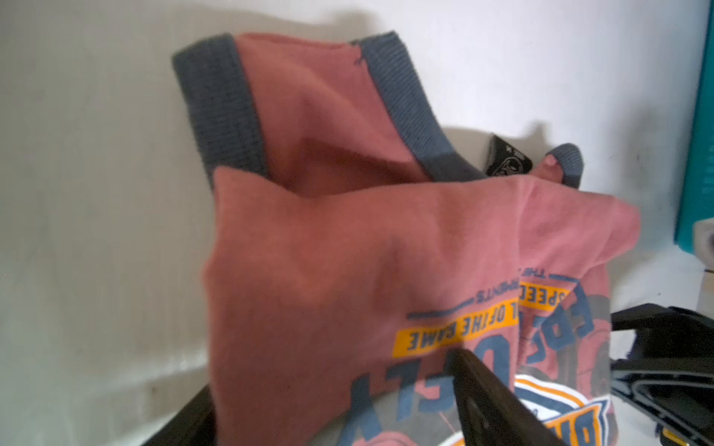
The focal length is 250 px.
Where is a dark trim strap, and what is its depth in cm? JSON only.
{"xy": [206, 64], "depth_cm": 7.5}
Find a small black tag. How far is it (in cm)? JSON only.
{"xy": [509, 161], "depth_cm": 13.8}
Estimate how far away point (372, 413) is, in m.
0.083
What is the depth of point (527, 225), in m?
0.112
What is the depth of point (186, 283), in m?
0.087
